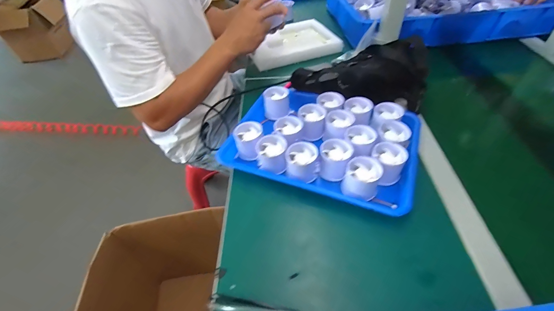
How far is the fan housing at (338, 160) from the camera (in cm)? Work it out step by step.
Edges: (336, 138), (336, 181)
True size ≈ 7.5 cm
Size in pixels = 181 - 138 = 43 px
Focal length ≈ 270 px
Distance = focal length · true size / size in pixels = 270 · 7.5 / 43 = 47.1 cm
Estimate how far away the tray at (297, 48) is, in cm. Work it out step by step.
Edges: (251, 58), (339, 37)
True size ≈ 27.0 cm
Size in pixels = √((339 - 251)² + (58 - 37)²) = 90 px
Distance = focal length · true size / size in pixels = 270 · 27.0 / 90 = 81.0 cm
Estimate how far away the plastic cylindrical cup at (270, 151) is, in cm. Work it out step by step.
Edges: (274, 133), (274, 173)
True size ≈ 7.1 cm
Size in pixels = 173 - 133 = 40 px
Distance = focal length · true size / size in pixels = 270 · 7.1 / 40 = 47.9 cm
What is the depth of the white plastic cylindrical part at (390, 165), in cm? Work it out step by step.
Edges: (388, 141), (388, 185)
True size ≈ 7.4 cm
Size in pixels = 185 - 141 = 44 px
Distance = focal length · true size / size in pixels = 270 · 7.4 / 44 = 45.4 cm
